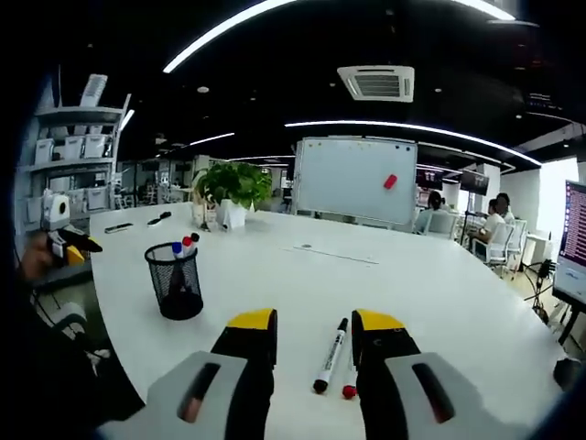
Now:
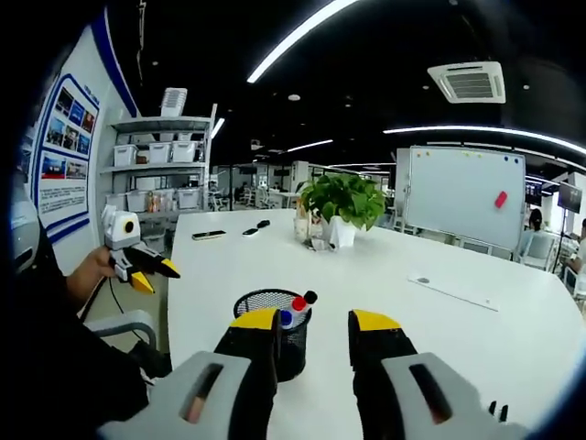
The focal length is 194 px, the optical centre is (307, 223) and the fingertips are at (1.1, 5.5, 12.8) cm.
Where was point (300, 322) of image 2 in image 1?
[188, 255]
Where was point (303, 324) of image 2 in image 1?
[191, 257]
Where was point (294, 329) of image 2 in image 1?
[184, 259]
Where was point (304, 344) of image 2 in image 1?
[197, 282]
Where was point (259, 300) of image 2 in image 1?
[158, 254]
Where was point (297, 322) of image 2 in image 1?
[185, 254]
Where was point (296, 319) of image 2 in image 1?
[184, 252]
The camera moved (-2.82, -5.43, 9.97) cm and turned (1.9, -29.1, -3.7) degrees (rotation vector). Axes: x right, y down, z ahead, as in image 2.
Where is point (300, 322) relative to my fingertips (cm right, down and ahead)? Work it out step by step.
Same point in image 1: (188, 255)
Lens distortion: too large to triangulate
Estimated depth ≈ 17.7 cm
Right of the camera ≈ -0.6 cm
Down from the camera ≈ 9.9 cm
Offset = (right, down, depth) - fingertips = (-0.6, 9.9, 17.7) - (1.1, 5.5, 12.8) = (-1.7, 4.4, 4.9) cm
If I closed now, would that point be between the fingertips? no
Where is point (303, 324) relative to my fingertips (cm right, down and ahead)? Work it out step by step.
Same point in image 1: (191, 257)
Lens distortion: too large to triangulate
Estimated depth ≈ 17.7 cm
Right of the camera ≈ -0.4 cm
Down from the camera ≈ 10.1 cm
Offset = (right, down, depth) - fingertips = (-0.4, 10.1, 17.7) - (1.1, 5.5, 12.8) = (-1.5, 4.6, 4.9) cm
If I closed now, would that point be between the fingertips? no
